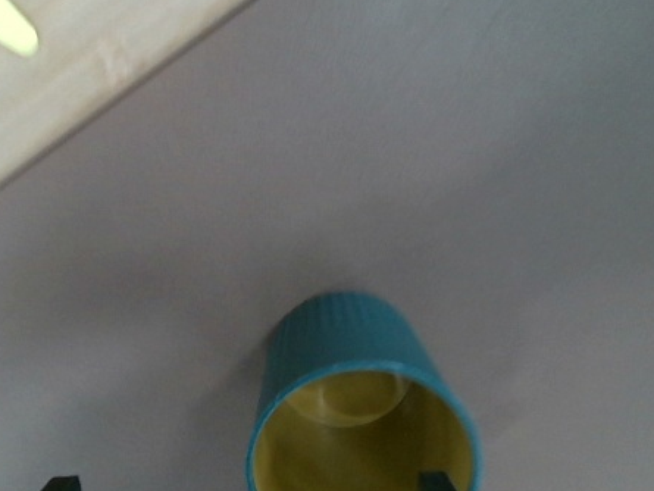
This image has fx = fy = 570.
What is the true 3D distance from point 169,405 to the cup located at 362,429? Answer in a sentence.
The Euclidean distance from point 169,405 to the cup located at 362,429 measures 9.8 cm.
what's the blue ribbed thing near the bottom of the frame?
a cup
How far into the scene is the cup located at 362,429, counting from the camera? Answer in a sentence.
The picture puts the cup located at 362,429 at a depth of 26.9 cm.
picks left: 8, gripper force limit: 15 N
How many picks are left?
There are 8 picks left.
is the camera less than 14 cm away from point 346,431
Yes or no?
no
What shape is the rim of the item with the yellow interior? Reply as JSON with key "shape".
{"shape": "round"}
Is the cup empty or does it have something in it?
The cup looks empty.
